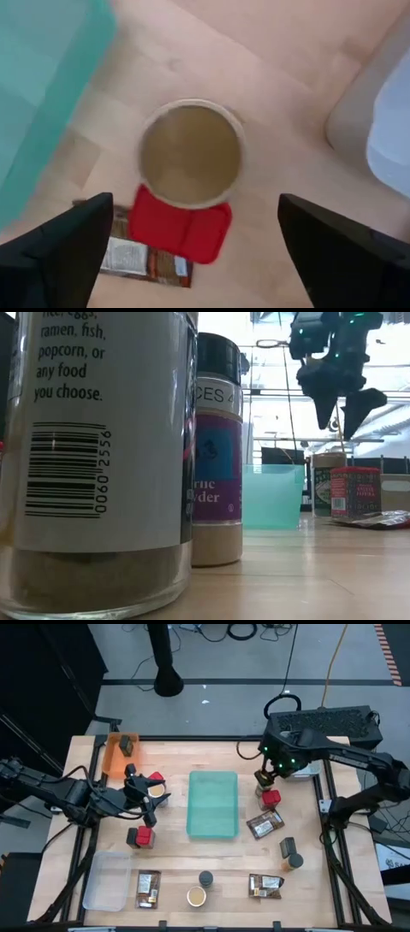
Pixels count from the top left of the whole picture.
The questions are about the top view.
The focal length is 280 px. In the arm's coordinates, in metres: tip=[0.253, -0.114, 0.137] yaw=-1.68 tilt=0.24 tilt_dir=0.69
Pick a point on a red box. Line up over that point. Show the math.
Red box: at (181, 229)
Where the gripper would land: (202, 178)
Gap right in the picture ≈ -0.014 m
Gap up in the picture ≈ -0.043 m
Picture right, in the arm's axes = (cos(yaw), sin(yaw)) = (cos(-1.68), sin(-1.68)) = (-0.109, -0.994)
Picture up, in the arm's axes = (-sin(yaw), cos(yaw)) = (0.994, -0.109)
Move = gap right * picture right + gap up * picture up = -0.014 * (-0.109, -0.994) + (-0.043) * (0.994, -0.109) = (-0.041, 0.019) m
New position = tip + move = (0.253, -0.114) + (-0.041, 0.019) = (0.212, -0.095) m
Length of the move = sqrt((-0.041)^2 + 0.019^2) = 0.045 m
Lined up to begin with (within 0.02 m)? 0.045 >= 0.02, so no
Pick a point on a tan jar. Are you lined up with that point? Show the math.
Tan jar: at (190, 154)
Where the gripper would land: (202, 178)
Gap right in the picture ≈ -0.006 m
Gap up in the picture ≈ 0.012 m
Picture right, in the arm's axes = (cos(yaw), sin(yaw)) = (cos(-1.68), sin(-1.68)) = (-0.109, -0.994)
Picture up, in the arm's axes = (-sin(yaw), cos(yaw)) = (0.994, -0.109)
Move = gap right * picture right + gap up * picture up = -0.006 * (-0.109, -0.994) + 0.012 * (0.994, -0.109) = (0.013, 0.005) m
New position = tip + move = (0.253, -0.114) + (0.013, 0.005) = (0.266, -0.109) m
Length of the move = sqrt(0.013^2 + 0.005^2) = 0.014 m
Lined up (within 0.02 m)? 0.014 < 0.02, so yes
